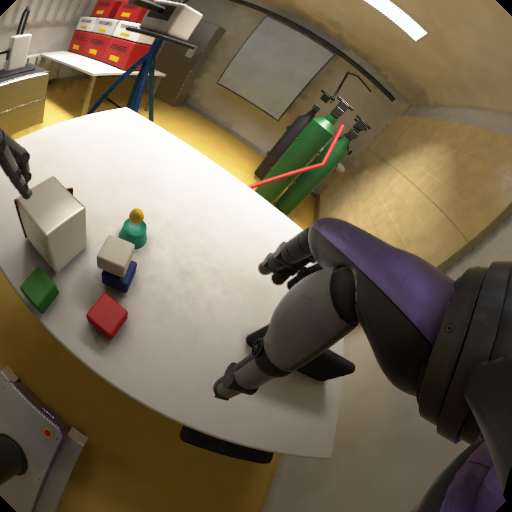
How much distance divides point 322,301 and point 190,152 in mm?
1378

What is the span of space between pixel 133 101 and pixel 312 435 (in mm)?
2556

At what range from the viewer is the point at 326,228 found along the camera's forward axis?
17.2 cm

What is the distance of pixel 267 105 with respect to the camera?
3234 millimetres

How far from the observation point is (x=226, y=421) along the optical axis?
492 millimetres

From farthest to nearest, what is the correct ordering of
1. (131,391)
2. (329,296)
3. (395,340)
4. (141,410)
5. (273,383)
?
(141,410) > (273,383) > (131,391) > (329,296) > (395,340)

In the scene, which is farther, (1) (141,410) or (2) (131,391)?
(1) (141,410)

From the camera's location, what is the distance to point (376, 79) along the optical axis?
98.99 inches

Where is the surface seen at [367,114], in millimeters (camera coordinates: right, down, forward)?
(2143, -2720, 3029)

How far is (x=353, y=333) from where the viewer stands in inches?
55.43

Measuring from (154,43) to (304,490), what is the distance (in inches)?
130.75

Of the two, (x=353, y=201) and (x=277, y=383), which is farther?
(x=353, y=201)

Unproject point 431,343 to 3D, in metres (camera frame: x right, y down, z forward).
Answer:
(0.072, 0.036, 0.060)

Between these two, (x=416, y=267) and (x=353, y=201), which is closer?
(x=416, y=267)

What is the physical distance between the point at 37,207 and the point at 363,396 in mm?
1683

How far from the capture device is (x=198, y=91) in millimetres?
3532

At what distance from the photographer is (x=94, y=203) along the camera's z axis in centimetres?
63.4

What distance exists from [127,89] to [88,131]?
12.831ft

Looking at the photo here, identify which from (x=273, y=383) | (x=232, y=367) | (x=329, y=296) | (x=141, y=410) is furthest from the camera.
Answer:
(x=141, y=410)

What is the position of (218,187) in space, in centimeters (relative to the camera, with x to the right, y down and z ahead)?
(-21.4, -39.1, 115.3)

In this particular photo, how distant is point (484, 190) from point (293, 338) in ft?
5.605

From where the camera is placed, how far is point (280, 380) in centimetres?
67.8

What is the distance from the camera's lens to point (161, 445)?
2.522ft
